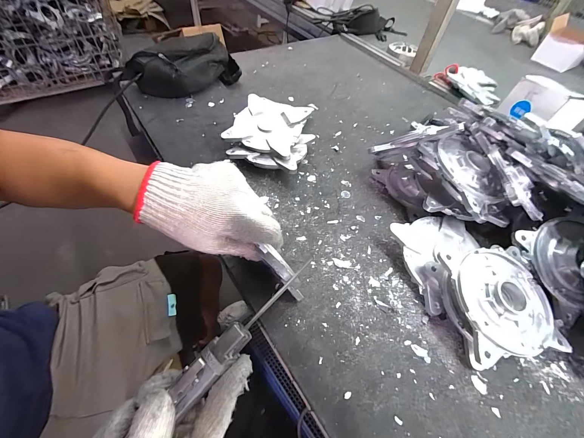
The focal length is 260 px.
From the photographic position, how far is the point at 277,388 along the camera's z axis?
79.1cm

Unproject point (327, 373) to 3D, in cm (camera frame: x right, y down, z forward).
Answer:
(4.4, 19.2, 32.6)

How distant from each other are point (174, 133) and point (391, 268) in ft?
1.69

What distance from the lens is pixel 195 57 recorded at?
0.65m

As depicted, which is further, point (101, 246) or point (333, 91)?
point (101, 246)

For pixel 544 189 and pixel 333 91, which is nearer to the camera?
pixel 544 189

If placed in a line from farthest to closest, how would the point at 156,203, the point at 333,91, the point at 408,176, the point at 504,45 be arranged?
1. the point at 504,45
2. the point at 333,91
3. the point at 408,176
4. the point at 156,203

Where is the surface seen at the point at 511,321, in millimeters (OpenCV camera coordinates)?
(281, 132, 336)

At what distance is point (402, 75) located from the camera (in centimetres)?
80.6

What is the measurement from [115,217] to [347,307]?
1276 mm

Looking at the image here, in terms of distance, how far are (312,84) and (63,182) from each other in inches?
25.13

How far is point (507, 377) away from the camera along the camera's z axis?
341mm

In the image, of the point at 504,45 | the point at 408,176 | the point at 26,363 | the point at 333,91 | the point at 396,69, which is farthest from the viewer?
the point at 504,45

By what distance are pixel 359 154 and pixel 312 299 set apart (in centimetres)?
34.8

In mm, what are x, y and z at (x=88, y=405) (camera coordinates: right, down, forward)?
(-274, 251, 353)

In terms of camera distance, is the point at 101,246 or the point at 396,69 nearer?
the point at 396,69

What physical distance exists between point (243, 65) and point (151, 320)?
68.2cm

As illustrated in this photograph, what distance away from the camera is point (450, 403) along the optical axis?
32.0 centimetres

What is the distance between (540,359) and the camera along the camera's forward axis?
358 mm

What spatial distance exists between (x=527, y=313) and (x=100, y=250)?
1.49 meters

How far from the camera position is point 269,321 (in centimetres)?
35.6

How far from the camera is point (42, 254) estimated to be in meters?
1.12

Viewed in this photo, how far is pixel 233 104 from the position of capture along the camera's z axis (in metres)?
0.65
